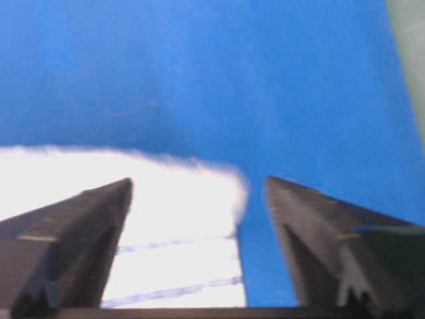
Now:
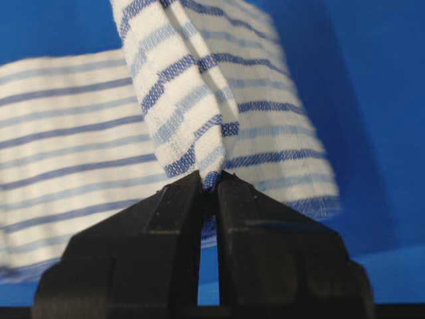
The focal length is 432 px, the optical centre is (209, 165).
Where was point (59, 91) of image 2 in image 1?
out of view
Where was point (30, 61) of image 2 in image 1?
out of view
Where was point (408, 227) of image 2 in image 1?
out of view
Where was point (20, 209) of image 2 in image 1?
out of view
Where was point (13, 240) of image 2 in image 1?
out of view
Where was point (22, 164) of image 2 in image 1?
out of view
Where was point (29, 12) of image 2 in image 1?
out of view
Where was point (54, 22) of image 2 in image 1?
out of view
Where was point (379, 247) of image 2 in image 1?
out of view
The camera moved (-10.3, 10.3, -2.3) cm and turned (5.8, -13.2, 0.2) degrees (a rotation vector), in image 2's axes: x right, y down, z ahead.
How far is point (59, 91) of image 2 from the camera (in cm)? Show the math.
In image 1: out of view, so can't triangulate
Depth by eye ~ 27.0 cm
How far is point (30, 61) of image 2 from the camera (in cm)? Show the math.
In image 1: out of view, so can't triangulate
Depth by eye ~ 28.0 cm
